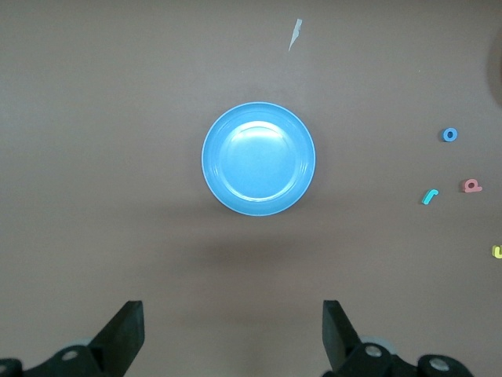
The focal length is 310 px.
Can you estimate how wide the blue plate actually is? A rough figure will do.

20 cm.

How much distance separates the camera from the blue plate? A rough figure will do.

55 cm.

